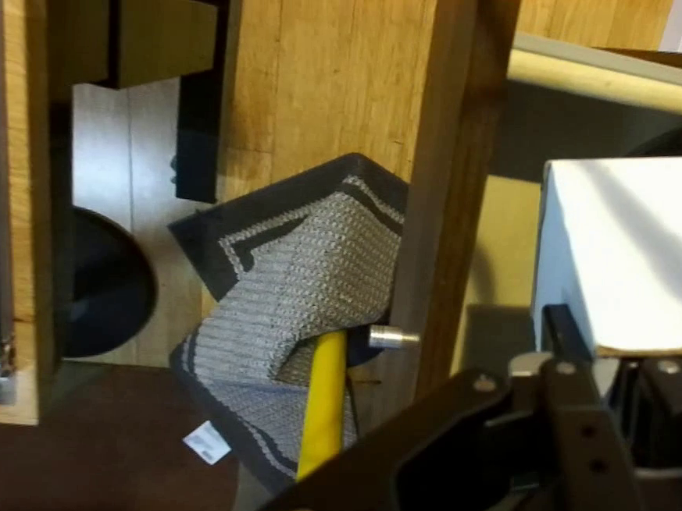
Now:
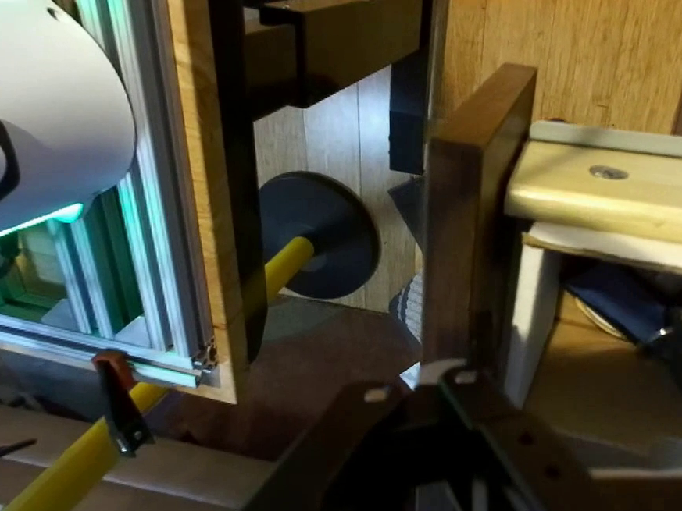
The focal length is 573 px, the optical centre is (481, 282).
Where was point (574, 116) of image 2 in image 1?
[372, 151]
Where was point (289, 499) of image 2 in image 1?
on the gripper
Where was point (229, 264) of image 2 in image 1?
[42, 240]
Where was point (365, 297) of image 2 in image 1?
[137, 351]
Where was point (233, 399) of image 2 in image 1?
[33, 419]
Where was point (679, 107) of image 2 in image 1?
hidden
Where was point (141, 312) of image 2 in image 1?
out of view
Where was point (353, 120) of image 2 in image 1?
[123, 147]
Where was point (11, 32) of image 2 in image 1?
out of view
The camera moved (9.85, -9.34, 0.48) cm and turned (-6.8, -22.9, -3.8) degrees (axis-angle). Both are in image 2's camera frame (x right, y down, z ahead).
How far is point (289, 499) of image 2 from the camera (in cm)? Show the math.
In image 1: it moves with the camera, so can't triangulate
Depth by eye ≈ 9.0 cm
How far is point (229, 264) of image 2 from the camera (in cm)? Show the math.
In image 1: (42, 240)
Lens distortion: small
With the camera's turn undone = (42, 240) rotated by (6.8, 22.9, 3.8) degrees = (333, 166)
Disparity in x = 333 − 229 = 104 px
Pixels from centre = 333 − 481 = -148 px
Depth = (focal length × move right − pixels from centre × move ahead) / disparity = (573 × 9.85 − (-148) × 0.48) / 104 = (5644.05 − (-71.04)) / 104 = 5715.09 / 104 = 55.0 cm
